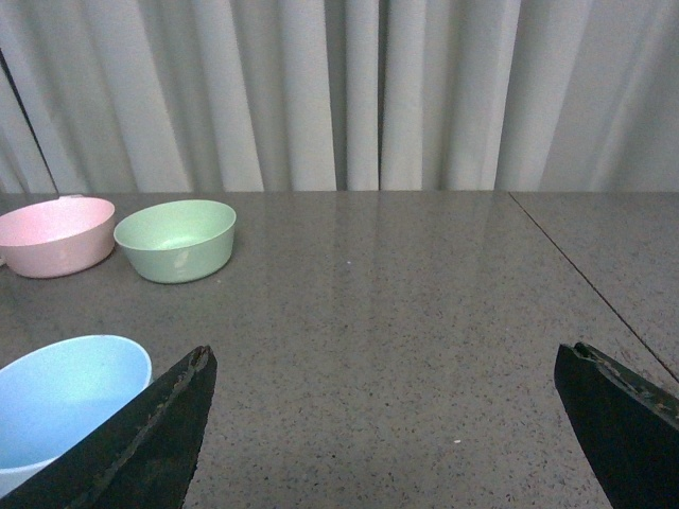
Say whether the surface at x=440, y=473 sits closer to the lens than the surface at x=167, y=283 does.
yes

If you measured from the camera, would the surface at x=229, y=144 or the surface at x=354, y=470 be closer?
The surface at x=354, y=470 is nearer the lens.

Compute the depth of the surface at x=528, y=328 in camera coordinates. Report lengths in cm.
It's 35.2 cm away.

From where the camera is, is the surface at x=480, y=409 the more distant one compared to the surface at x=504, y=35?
no

